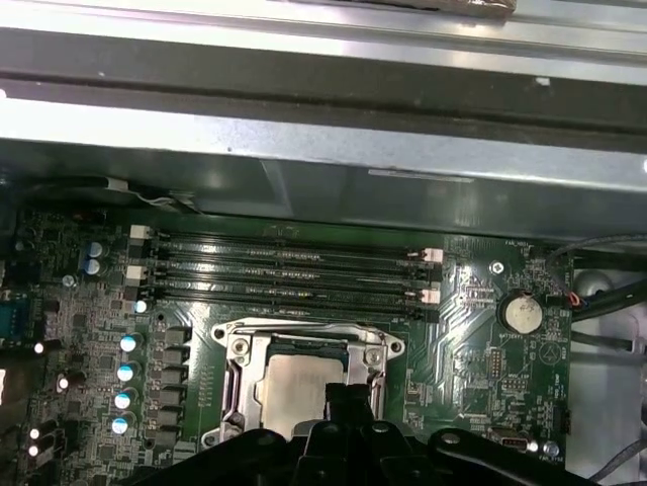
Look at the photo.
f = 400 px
### How far is the point at (58, 248) from where the picture was taken? Use centimetres.
21.3cm

### Depth-wise, which is further back, the point at (378, 374) or the point at (397, 59)?
The point at (397, 59)

### Q: distance between the point at (79, 180) and the point at (622, 97)? Use centimetres.
17.5cm

### Please compare the point at (79, 180) and the point at (517, 147) and say which is nearer to the camera.
The point at (517, 147)

### Length of the straight line joining the point at (114, 144) and the point at (378, 374)? Use centimetres.
17.5cm

### Tell me the distance between the point at (397, 59) and the point at (517, 147). Use centimetres.
20.8cm

### Is the point at (622, 97) less than 20cm out from the lens?
Yes

